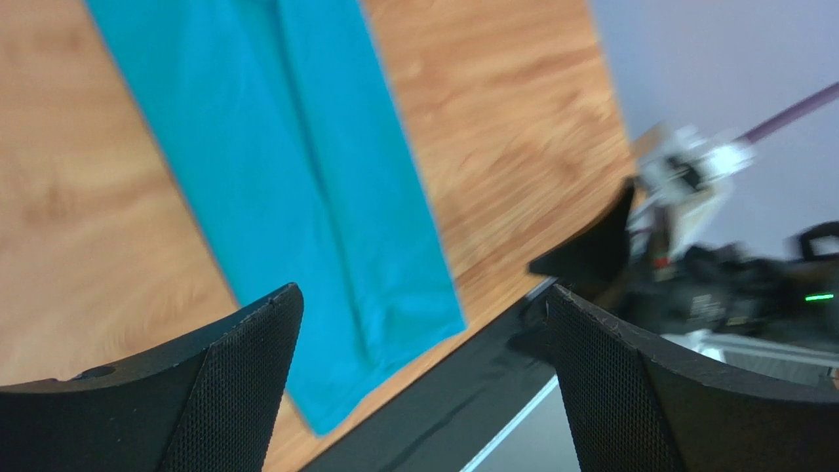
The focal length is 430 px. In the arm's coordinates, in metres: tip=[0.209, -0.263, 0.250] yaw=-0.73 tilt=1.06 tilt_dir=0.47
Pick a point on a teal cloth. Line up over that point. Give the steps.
Teal cloth: pixel (252, 73)
Going straight down, the gripper lands at: (264, 279)
Offset right in the picture ≈ -0.017 m
Offset up in the picture ≈ 0.175 m
Picture right, in the arm's axes = (cos(yaw), sin(yaw)) = (cos(-0.73), sin(-0.73)) = (0.745, -0.667)
Picture up, in the arm's axes = (-sin(yaw), cos(yaw)) = (0.667, 0.745)
Move = offset right × picture right + offset up × picture up = -0.017 × (0.745, -0.667) + 0.175 × (0.667, 0.745) = (0.104, 0.142) m
Goal = tip + move = (0.209, -0.263) + (0.104, 0.142) = (0.313, -0.121) m
Length of the move = √(0.104² + 0.142²) = 0.176 m
Lined up before the move (within 0.02 m)? 0.176 ≥ 0.02, so no
